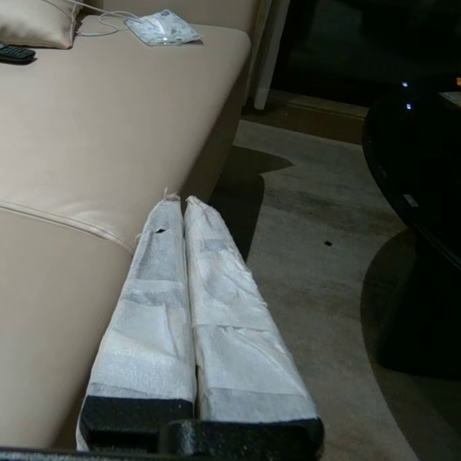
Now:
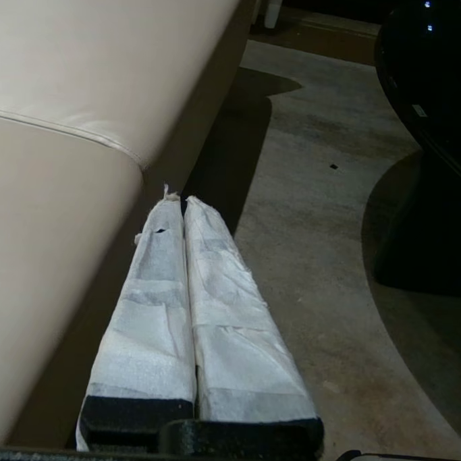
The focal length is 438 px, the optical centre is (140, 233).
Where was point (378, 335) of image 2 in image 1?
[386, 424]
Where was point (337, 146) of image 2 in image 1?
[330, 223]
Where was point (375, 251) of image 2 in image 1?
[376, 331]
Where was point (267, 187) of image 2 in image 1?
[263, 264]
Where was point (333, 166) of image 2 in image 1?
[327, 243]
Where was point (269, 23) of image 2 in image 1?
[259, 105]
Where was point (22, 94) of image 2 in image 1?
[17, 182]
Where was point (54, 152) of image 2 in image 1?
[46, 244]
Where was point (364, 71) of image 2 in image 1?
[352, 150]
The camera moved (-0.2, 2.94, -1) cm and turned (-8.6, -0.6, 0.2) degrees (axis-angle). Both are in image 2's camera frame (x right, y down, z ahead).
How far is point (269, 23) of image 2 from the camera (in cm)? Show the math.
Same point in image 1: (259, 105)
Lens distortion: small
With the camera's turn undone = (259, 105) rotated by (8.6, 0.6, -0.2) degrees = (270, 29)
Parallax in y = 29 - 23 = 6 px, too small to triangulate
Depth by eye ≈ 163.5 cm
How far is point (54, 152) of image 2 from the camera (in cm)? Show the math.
Same point in image 1: (46, 244)
Lens distortion: small
With the camera's turn undone = (46, 244) rotated by (8.6, 0.6, -0.2) degrees = (50, 178)
Parallax in y = 178 - 152 = 26 px
Pixels from centre = 178 - 233 = -55 px
Depth = (focal length * move down - pixels from centre * move ahead) / parallax = (438 * 2.94 - (-55) * (-1)) / 26 = (1287.72 - 55) / 26 = 1232.72 / 26 = 47.4 cm
